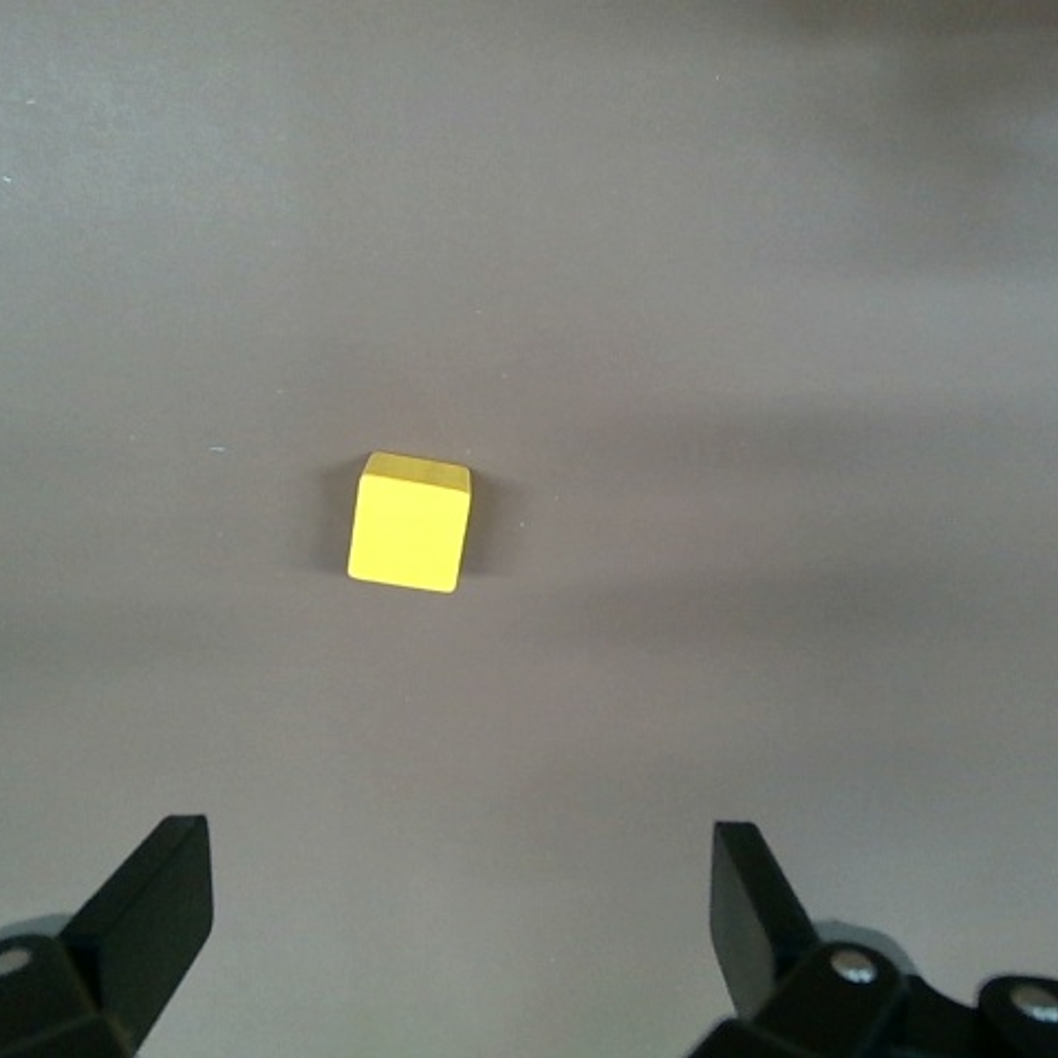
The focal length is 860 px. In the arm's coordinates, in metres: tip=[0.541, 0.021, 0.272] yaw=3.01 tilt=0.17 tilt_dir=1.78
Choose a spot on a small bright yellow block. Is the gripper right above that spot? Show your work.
Small bright yellow block: at (415, 501)
Spot straight below the gripper: (465, 526)
Gap right in the image ≈ -0.022 m
Gap up in the image ≈ 0.012 m
Image right, in the arm's axes = (cos(yaw), sin(yaw)) = (cos(3.01), sin(3.01)) = (-0.991, 0.131)
Image up, in the arm's axes = (-sin(yaw), cos(yaw)) = (-0.131, -0.991)
Move = gap right × image right + gap up × image up = -0.022 × (-0.991, 0.131) + 0.012 × (-0.131, -0.991) = (0.020, -0.015) m
New position = tip + move = (0.541, 0.021) + (0.020, -0.015) = (0.561, 0.006) m
Distance to move = √(0.020² + (-0.015)²) = 0.025 m
Lined up (within 0.02 m)? 0.025 ≥ 0.02, so no
